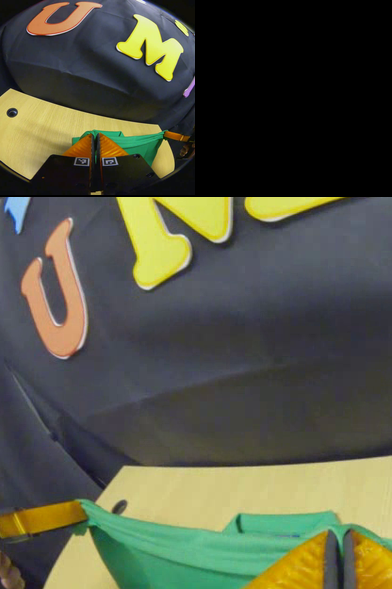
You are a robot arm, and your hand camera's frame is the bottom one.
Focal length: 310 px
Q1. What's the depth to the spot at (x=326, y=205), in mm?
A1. 209 millimetres

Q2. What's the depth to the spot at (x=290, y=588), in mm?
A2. 79 millimetres

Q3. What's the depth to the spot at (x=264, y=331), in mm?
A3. 329 millimetres

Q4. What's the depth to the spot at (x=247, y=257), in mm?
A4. 290 millimetres

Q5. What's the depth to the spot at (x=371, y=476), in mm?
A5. 329 millimetres

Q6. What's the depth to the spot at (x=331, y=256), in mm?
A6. 236 millimetres

